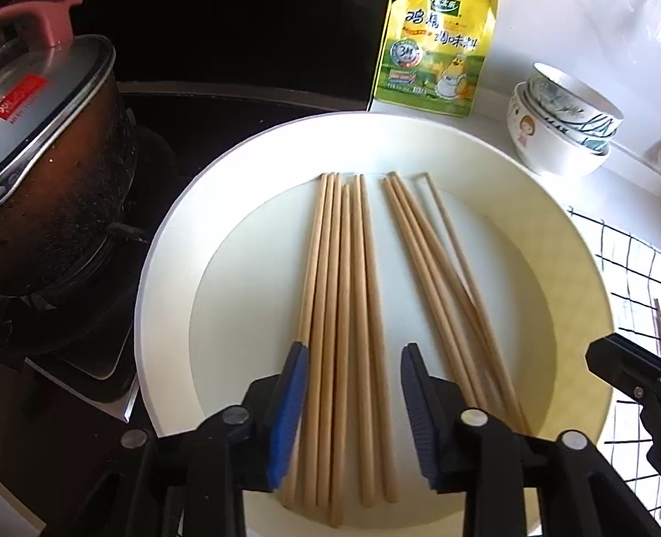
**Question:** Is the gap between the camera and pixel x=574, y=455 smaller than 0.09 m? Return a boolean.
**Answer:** True

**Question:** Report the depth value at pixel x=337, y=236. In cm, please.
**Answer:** 25 cm

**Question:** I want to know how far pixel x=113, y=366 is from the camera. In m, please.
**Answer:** 0.21 m

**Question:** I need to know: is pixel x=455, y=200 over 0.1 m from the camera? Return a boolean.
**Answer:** True

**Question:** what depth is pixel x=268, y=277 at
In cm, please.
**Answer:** 23 cm

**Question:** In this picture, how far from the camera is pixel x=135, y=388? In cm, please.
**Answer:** 20 cm

